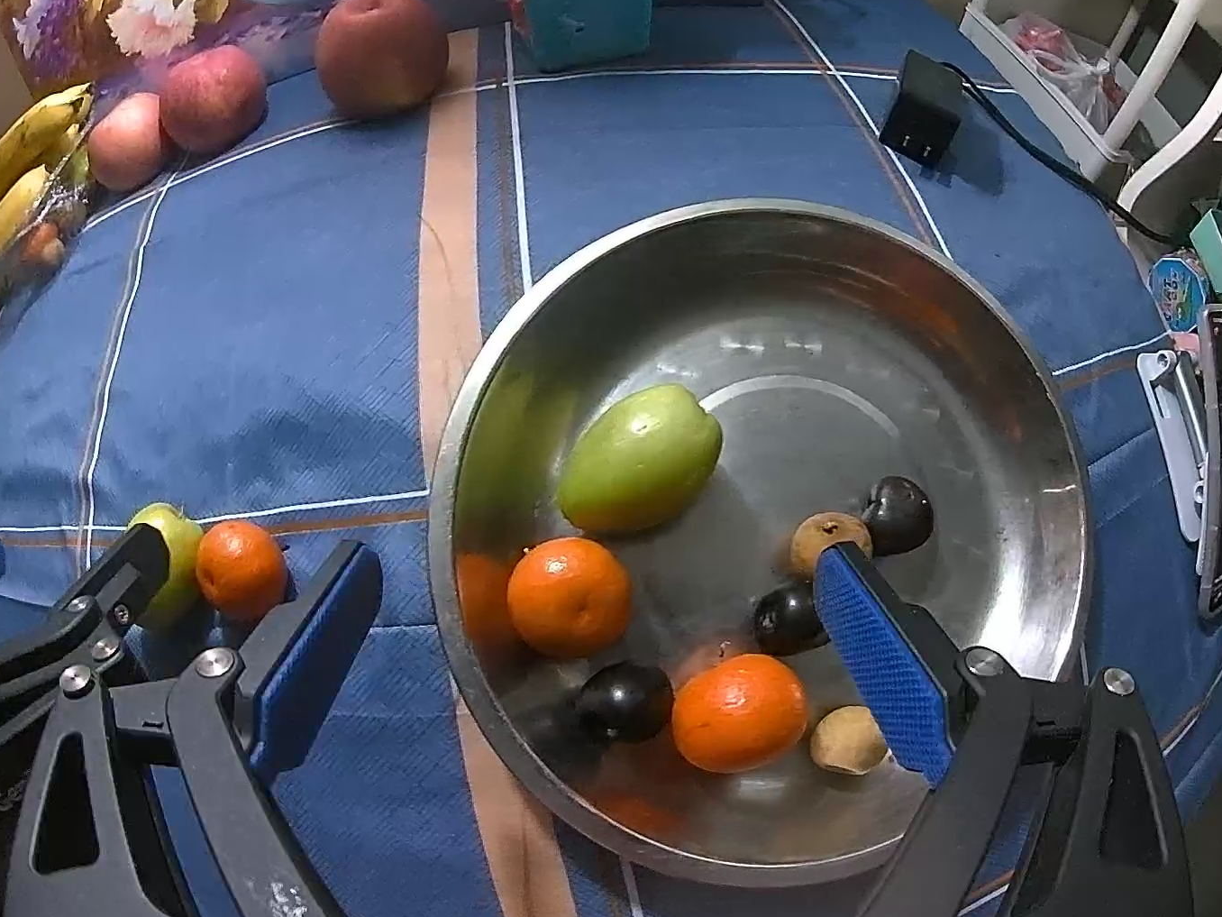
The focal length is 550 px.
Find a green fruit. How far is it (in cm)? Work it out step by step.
Pixel: (649, 454)
Opposite edges: (578, 527), (699, 405)
Apparent span = √((699 − 578)² + (527 − 405)²) = 172 px
Physical span ≈ 5.2 cm
Distance from the camera = focal length × physical span / apparent span = 550 × 5.2 / 172 = 16.6 cm
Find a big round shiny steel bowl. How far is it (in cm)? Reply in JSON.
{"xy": [844, 356], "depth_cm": 20.4}
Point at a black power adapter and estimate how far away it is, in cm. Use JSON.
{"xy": [919, 128], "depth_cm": 23.2}
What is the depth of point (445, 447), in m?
0.162
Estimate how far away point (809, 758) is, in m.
0.144
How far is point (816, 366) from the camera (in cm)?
20.4
